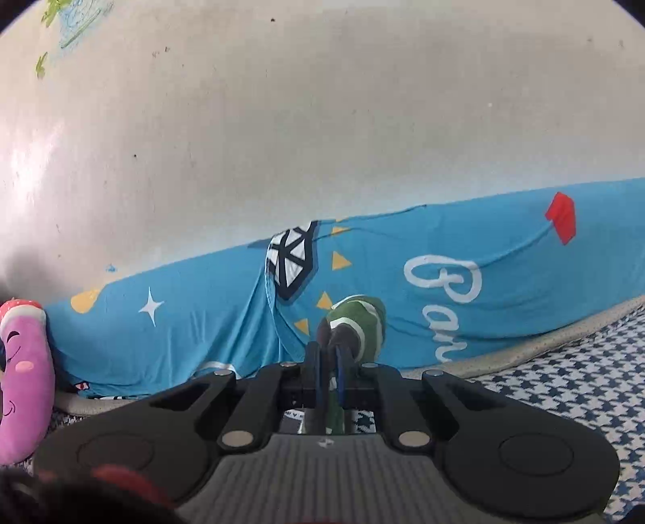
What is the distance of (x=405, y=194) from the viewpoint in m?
0.368

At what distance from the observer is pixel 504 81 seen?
295 mm

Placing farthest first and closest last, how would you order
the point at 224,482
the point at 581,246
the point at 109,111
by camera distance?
the point at 109,111 → the point at 581,246 → the point at 224,482

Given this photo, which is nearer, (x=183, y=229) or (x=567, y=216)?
(x=567, y=216)

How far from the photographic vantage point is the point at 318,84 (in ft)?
1.065

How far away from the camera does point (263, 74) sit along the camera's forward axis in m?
0.321

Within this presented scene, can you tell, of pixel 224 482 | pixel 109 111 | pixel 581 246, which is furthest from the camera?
pixel 109 111

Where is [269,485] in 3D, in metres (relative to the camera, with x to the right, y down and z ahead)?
(-0.010, 0.036, 0.043)

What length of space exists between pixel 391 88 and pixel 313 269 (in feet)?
0.828

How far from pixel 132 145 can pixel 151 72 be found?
0.396ft

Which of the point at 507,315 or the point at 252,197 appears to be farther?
the point at 252,197

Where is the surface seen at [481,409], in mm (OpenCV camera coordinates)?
(41, 34, 66)

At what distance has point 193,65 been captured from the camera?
314 millimetres

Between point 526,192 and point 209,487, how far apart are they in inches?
15.54

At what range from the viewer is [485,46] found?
27.8 centimetres

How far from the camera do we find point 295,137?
1.156 feet

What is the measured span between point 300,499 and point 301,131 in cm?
38.4

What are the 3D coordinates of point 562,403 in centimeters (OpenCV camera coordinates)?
(22.7, 11.9, 20.2)

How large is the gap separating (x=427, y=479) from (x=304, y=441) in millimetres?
26

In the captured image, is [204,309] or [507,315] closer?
[507,315]

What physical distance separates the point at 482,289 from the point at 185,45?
51.1 cm

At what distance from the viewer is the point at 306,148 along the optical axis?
1.172 ft

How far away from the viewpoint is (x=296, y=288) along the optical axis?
319mm
